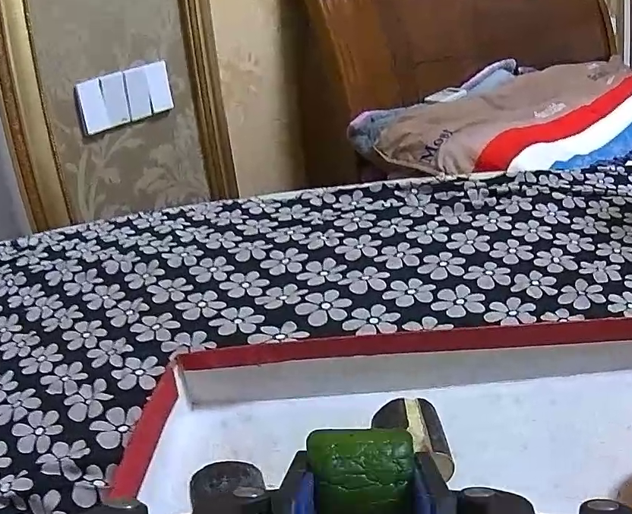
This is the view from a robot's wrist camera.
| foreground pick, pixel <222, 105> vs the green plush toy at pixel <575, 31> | not found |
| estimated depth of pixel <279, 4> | 116.3 cm |
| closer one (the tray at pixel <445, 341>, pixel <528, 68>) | the tray at pixel <445, 341> |
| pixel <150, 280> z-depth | 47.4 cm |
